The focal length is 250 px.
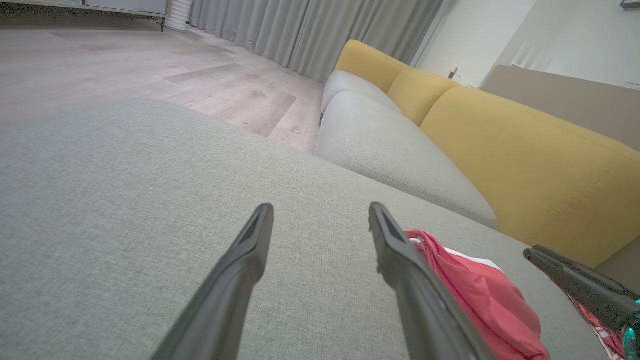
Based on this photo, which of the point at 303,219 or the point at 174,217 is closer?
the point at 174,217

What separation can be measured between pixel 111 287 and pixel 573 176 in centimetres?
96.0

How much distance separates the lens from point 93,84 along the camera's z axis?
3.539ft

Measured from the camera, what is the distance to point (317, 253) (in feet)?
0.836

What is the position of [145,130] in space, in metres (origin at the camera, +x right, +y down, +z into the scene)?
(-0.235, -0.081, 0.325)

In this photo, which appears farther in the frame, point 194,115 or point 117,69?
point 117,69

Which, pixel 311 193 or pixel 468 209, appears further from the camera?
pixel 468 209

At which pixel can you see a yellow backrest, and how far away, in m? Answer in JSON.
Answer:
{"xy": [525, 164], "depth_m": 0.776}

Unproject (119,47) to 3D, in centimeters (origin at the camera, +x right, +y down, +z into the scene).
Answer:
(-133.3, -95.1, 155.8)

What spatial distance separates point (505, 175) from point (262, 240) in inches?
39.48

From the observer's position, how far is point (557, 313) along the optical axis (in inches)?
13.44

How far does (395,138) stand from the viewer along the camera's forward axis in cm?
87.5

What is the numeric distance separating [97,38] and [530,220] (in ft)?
8.254

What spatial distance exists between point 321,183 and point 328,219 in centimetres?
8.6

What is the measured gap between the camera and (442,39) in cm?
256.4

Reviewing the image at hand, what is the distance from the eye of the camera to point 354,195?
1.262 feet

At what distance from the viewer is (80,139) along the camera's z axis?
26.8 cm

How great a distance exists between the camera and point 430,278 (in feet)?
0.227
